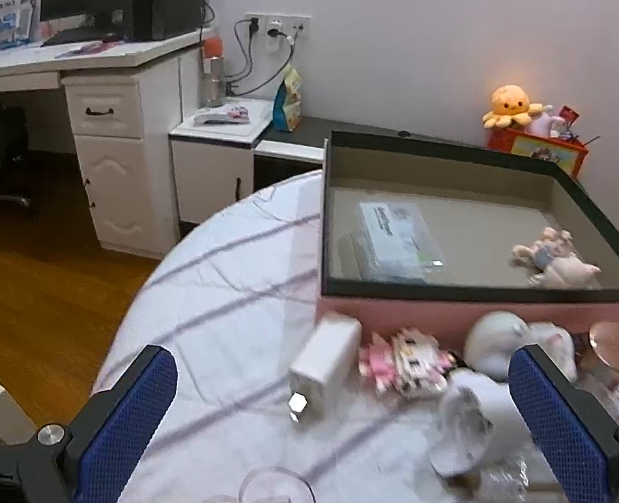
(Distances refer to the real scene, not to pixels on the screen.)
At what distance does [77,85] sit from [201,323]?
1094 millimetres

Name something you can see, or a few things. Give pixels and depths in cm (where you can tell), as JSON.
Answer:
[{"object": "blurry white figurine", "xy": [462, 423], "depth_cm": 19.4}, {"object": "small plush toy", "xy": [552, 250], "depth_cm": 29.6}, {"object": "clear packet", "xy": [397, 240]}]

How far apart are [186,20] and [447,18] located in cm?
90.0

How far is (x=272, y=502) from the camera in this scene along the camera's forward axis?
17.0 cm

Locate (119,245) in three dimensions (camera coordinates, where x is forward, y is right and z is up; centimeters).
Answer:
(135.8, -69.6, 1.4)

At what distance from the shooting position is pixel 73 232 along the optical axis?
1.43 metres

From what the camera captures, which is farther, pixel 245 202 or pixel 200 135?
pixel 200 135

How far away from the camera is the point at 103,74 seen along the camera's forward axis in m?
0.96

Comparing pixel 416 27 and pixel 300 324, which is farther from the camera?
pixel 416 27

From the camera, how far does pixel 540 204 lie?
1.370 ft

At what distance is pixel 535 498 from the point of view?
162 mm

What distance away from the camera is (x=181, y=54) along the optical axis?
45.18 inches

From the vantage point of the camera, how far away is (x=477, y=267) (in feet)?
1.06

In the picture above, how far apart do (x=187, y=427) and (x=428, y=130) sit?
1419mm

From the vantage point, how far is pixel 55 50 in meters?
1.09

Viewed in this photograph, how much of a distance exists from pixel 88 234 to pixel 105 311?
44.9cm

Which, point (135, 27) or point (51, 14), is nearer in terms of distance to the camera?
point (135, 27)

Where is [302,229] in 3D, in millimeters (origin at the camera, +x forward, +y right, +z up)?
(359, -7, 20)
